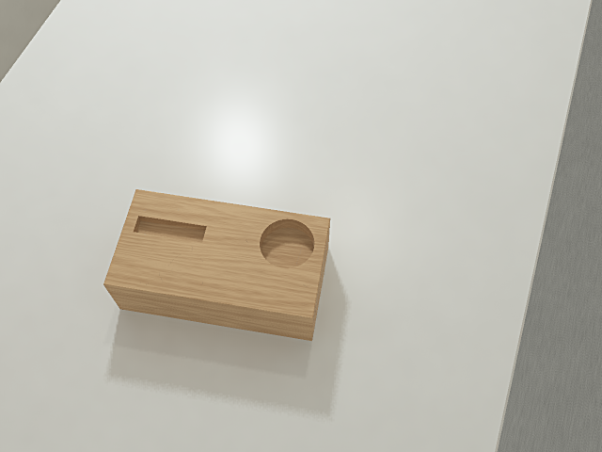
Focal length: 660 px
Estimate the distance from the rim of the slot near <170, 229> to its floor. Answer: ~8 mm
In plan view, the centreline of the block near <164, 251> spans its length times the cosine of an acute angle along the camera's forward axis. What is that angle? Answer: ~79°
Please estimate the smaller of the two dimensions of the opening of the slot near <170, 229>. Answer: ~14 mm
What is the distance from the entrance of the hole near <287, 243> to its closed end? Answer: ~14 mm
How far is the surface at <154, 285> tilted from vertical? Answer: ~90°
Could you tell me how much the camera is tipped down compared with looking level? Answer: ~62°
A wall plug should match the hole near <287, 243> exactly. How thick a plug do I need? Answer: ~41 mm
